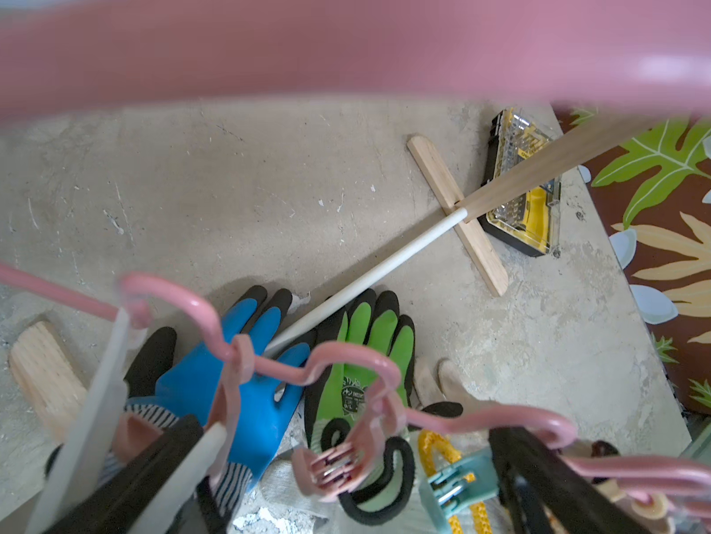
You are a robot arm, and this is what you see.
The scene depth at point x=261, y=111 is 13.2in.
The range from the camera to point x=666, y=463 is 5.1in.
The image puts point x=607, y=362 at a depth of 17.8in.
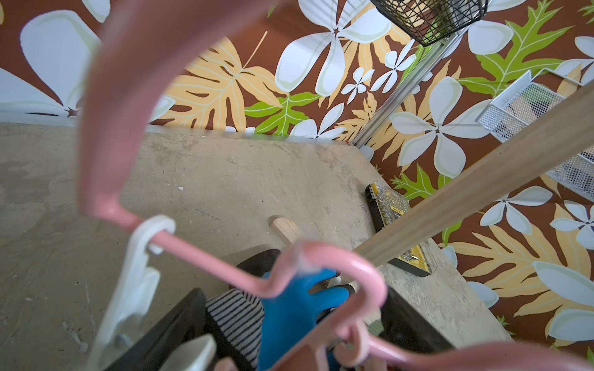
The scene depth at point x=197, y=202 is 10.4in.
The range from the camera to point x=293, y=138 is 21.4in.
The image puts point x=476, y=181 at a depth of 6.6in.
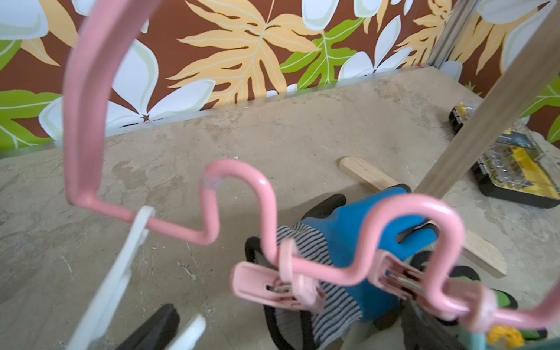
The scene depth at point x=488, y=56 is 22.9in.
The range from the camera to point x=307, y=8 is 15.9in.
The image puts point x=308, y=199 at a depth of 12.4in.
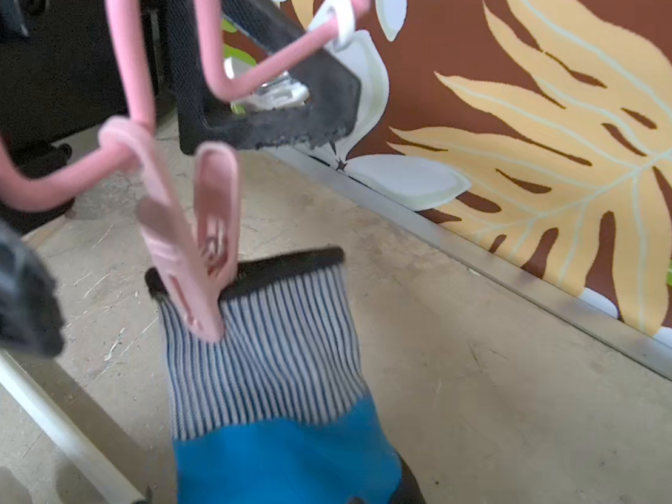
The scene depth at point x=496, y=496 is 9.1in.
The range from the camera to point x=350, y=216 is 13.6in.
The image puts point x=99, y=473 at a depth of 8.3in.
